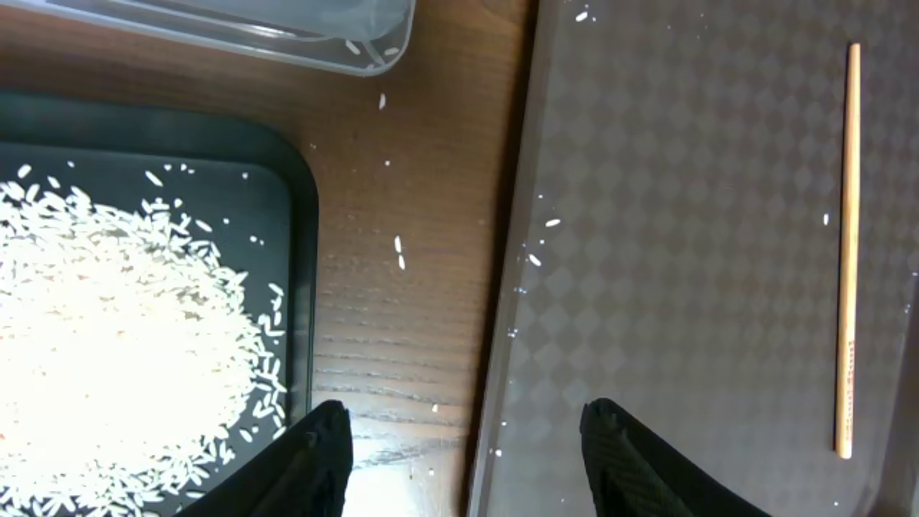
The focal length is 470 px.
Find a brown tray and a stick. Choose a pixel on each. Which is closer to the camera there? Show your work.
Brown tray: at (689, 246), depth ≈ 23.8 cm
Stick: at (849, 246), depth ≈ 26.9 cm
Comparison: 23.8 < 26.9
Answer: brown tray
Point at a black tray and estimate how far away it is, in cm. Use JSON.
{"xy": [293, 216], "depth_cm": 18.2}
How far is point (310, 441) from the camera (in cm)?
7.3
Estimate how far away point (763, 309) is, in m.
0.257
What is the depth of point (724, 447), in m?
0.258
